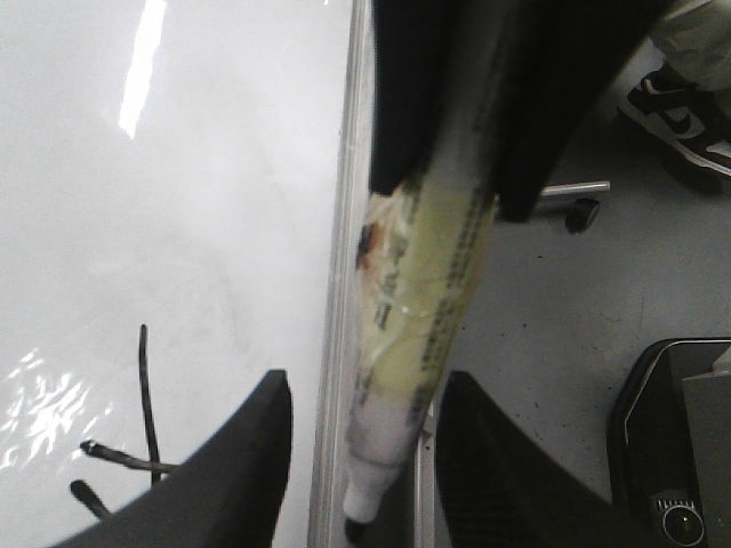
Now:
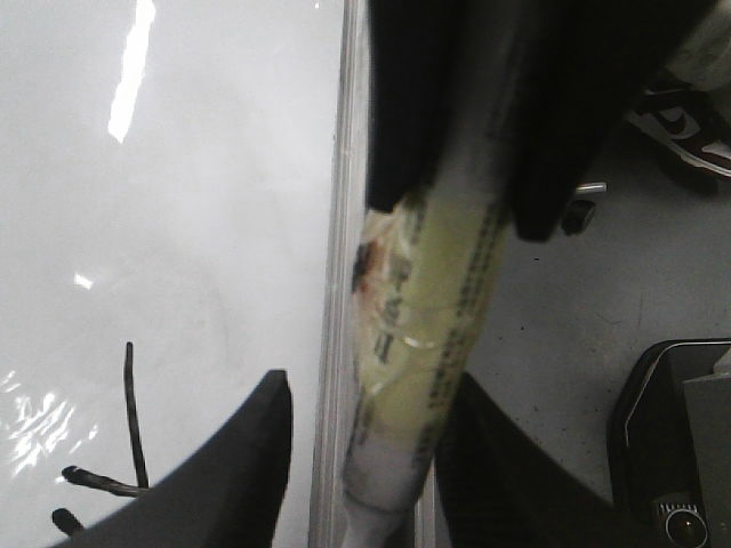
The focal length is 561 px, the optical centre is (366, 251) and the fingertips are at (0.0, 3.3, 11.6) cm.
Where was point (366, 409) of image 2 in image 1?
[366, 372]
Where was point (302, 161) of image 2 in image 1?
[308, 155]
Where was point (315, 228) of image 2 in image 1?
[320, 220]
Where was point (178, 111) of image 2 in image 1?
[187, 105]
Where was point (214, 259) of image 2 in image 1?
[223, 248]
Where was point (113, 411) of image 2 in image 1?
[128, 389]
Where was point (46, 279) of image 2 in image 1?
[66, 262]
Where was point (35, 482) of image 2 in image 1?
[54, 454]
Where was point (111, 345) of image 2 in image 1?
[127, 326]
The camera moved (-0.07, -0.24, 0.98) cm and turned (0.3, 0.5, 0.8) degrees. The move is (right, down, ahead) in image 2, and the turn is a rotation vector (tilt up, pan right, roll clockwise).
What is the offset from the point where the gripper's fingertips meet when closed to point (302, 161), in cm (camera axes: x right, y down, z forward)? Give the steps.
Match in image 1: (308, 155)
Lens distortion: small
With the camera's turn undone = (308, 155) rotated by (-0.3, -0.5, -0.8) degrees = (302, 159)
Parallax in y = 159 - 161 = -2 px, too small to triangulate
Depth ≈ 27.0 cm
Right of the camera = (x - centre x) × depth / focal length = (302 - 366) × 27.0 / 561 = -3.1 cm
Down from the camera = (y - centre y) × depth / focal length = (161 - 251) × 27.0 / 561 = -4.3 cm
Offset = (right, down, depth) - fingertips = (-3.1, -4.3, 27.0) - (0.0, 3.3, 11.6) = (-3.1, -7.6, 15.4) cm
Would closing now pinch that exact spot? no
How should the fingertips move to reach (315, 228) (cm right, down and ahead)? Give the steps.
Match in image 1: (320, 220)
Lens distortion: small
With the camera's turn undone = (320, 220) rotated by (-0.3, -0.5, -0.8) degrees = (315, 224)
Parallax in y = 224 - 228 = -4 px, too small to triangulate
Depth ≈ 26.3 cm
Right of the camera = (x - centre x) × depth / focal length = (315 - 366) × 26.3 / 561 = -2.4 cm
Down from the camera = (y - centre y) × depth / focal length = (228 - 251) × 26.3 / 561 = -1.1 cm
Offset = (right, down, depth) - fingertips = (-2.4, -1.1, 26.3) - (0.0, 3.3, 11.6) = (-2.4, -4.4, 14.7) cm
Would closing now pinch that exact spot? no
